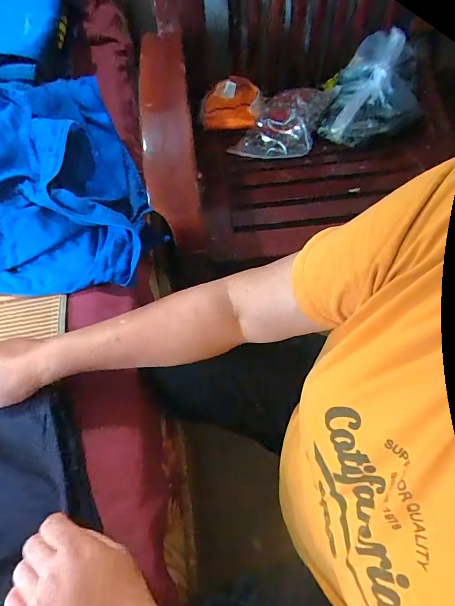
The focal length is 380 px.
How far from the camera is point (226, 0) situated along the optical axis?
2.495ft

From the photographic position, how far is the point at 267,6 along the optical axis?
0.82m

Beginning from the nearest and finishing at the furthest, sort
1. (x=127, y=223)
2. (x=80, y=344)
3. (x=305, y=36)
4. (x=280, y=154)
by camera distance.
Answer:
(x=80, y=344), (x=127, y=223), (x=280, y=154), (x=305, y=36)

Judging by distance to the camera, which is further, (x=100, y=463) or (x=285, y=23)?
(x=285, y=23)

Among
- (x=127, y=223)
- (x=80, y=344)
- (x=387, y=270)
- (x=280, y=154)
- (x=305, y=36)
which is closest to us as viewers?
(x=387, y=270)

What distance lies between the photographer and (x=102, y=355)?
1.378 ft

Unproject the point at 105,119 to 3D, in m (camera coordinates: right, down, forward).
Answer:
(-0.186, -0.278, 0.576)

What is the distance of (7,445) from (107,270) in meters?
0.25

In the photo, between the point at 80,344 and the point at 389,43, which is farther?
the point at 389,43

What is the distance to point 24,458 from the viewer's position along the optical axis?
406mm

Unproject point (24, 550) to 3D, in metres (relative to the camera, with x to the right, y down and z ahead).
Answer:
(-0.183, 0.224, 0.342)

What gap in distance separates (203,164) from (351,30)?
55.1 centimetres

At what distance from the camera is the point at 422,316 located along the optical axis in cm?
25.8

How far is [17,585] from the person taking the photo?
330 millimetres

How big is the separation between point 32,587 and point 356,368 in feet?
1.08

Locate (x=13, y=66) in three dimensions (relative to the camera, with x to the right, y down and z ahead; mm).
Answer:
(-340, -377, 603)

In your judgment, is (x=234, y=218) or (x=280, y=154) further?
(x=280, y=154)

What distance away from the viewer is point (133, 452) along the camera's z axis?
0.46 metres

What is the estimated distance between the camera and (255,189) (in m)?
0.76

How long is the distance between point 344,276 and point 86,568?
0.33 meters

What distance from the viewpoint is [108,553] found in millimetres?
339

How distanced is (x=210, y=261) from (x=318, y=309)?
0.37 meters

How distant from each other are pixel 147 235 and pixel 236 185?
0.26 m
